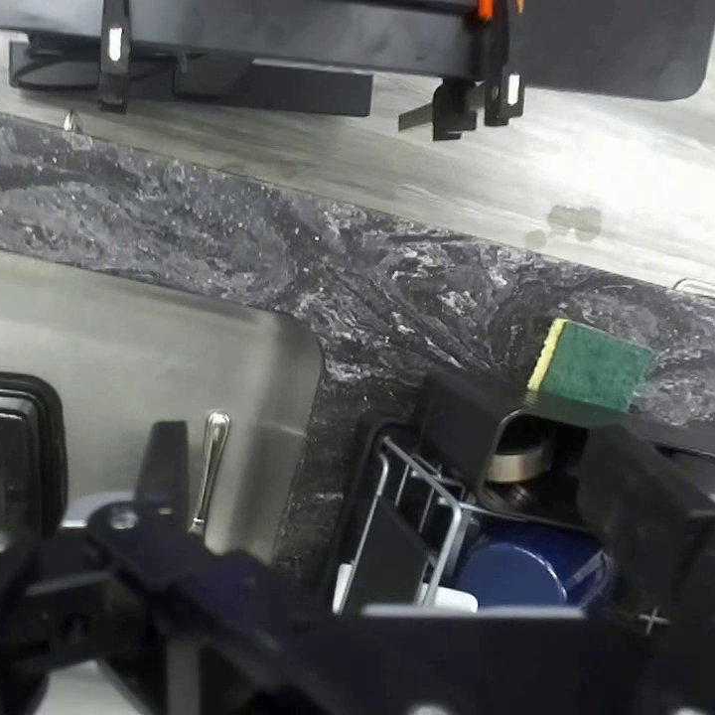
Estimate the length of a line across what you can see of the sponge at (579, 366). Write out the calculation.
Physical size ≈ 8.1 cm
Edges: (541, 351), (636, 388)
Apparent size = √((636 - 541)² + (388 - 351)²) = 102 px
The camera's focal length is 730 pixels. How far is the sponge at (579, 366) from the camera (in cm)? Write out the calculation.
Depth = focal length × physical size / apparent size = 730 × 8.1 / 102 = 58.0 cm
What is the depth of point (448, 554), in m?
0.399
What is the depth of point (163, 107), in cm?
131.0
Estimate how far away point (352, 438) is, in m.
0.563
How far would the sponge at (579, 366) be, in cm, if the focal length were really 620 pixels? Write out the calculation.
Depth = focal length × physical size / apparent size = 620 × 8.1 / 102 = 49.2 cm
